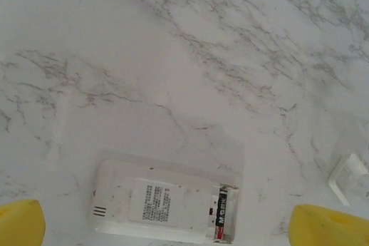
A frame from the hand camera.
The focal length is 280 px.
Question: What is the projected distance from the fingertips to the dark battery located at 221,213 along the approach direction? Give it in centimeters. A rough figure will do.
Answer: 10 cm

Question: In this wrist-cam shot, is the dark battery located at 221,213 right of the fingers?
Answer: Yes

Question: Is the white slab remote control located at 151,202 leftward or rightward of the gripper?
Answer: Left

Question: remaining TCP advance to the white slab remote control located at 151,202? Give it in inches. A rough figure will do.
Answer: 4 in

